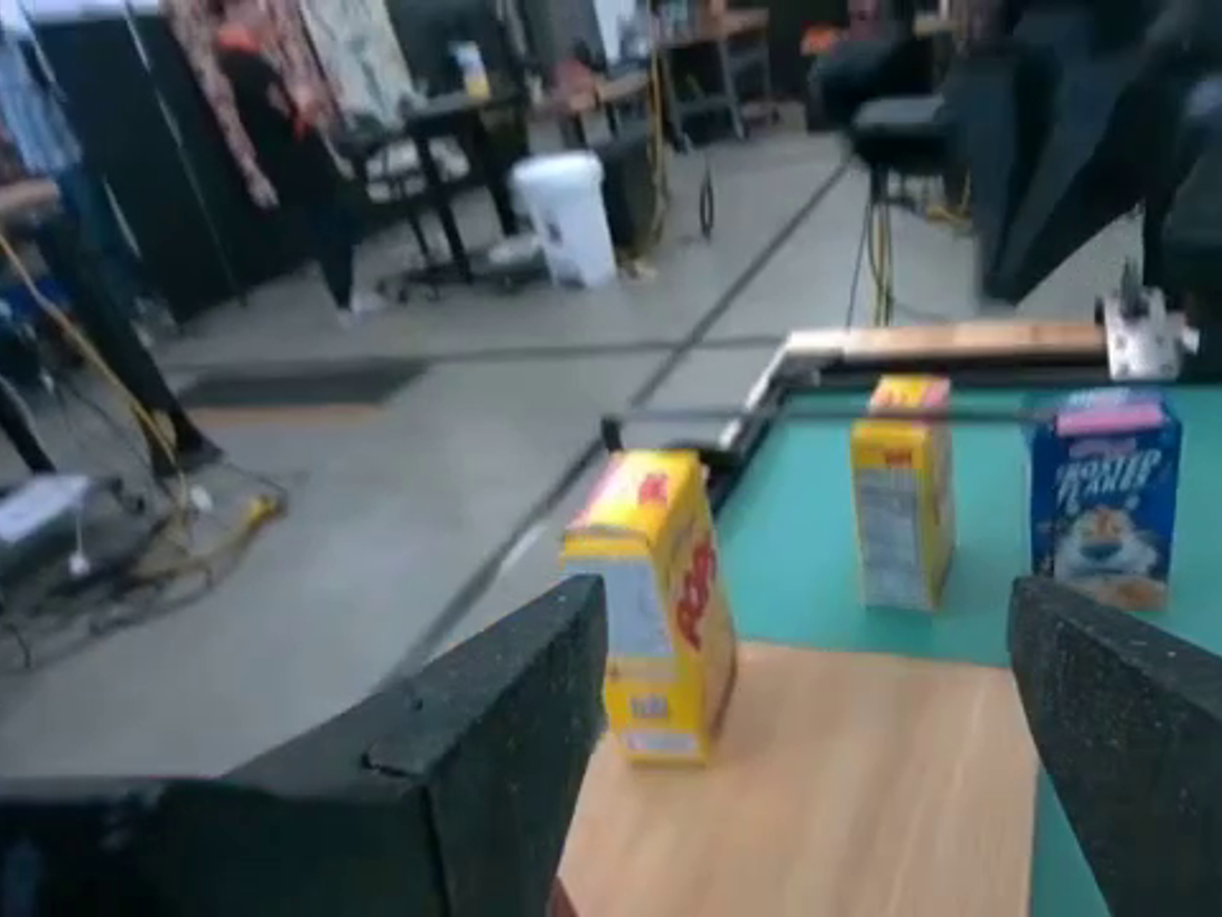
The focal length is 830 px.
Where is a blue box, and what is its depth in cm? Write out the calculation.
Position in the image: (1103, 449)
Edge pixels: (1032, 499), (1174, 499)
Apparent size = 1174 - 1032 = 142 px
Actual size ≈ 7.2 cm
Depth = focal length × actual size / apparent size = 830 × 7.2 / 142 = 42.1 cm
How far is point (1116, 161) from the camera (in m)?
0.262
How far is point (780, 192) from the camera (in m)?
5.153
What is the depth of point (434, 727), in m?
0.066
